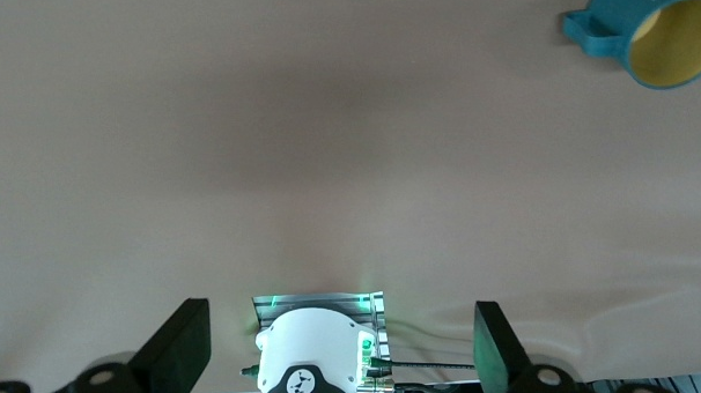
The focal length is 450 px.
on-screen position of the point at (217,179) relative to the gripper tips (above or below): Above.
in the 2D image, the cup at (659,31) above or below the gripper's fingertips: Above.
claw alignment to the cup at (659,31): 11.0 in right, 5.6 in up.
